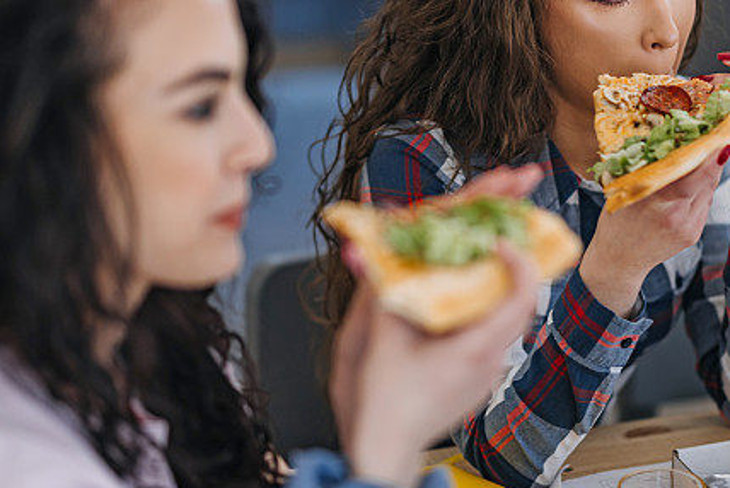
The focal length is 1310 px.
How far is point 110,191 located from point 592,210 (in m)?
1.00

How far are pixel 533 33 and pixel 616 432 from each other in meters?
0.55

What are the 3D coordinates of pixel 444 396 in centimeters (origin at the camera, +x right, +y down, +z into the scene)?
(6, 12, 102)

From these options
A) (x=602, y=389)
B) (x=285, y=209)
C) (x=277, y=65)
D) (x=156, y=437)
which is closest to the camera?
(x=156, y=437)

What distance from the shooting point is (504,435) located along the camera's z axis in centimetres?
154

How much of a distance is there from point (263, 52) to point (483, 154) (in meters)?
0.59

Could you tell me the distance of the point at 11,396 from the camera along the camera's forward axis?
3.49 ft

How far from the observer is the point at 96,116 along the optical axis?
1009mm

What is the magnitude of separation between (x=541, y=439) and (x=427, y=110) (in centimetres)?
57

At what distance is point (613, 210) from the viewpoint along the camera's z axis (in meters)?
1.56

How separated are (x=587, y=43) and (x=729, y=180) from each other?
352 mm

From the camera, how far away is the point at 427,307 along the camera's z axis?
99 cm

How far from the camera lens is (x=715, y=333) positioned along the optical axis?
184 cm

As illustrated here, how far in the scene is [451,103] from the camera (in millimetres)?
1869

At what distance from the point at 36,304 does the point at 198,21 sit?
0.25 m

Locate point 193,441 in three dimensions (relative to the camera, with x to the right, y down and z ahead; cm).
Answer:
(-16, 19, 128)

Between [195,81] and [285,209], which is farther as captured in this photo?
[285,209]

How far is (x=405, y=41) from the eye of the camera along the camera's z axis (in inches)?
75.7

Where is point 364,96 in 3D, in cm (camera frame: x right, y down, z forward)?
(0, -22, 197)

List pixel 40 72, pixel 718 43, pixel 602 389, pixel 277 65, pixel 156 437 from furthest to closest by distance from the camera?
pixel 277 65 → pixel 718 43 → pixel 602 389 → pixel 156 437 → pixel 40 72

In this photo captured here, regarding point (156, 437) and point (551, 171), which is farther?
point (551, 171)

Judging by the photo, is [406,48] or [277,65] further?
[277,65]

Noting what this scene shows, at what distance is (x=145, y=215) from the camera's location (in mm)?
1046
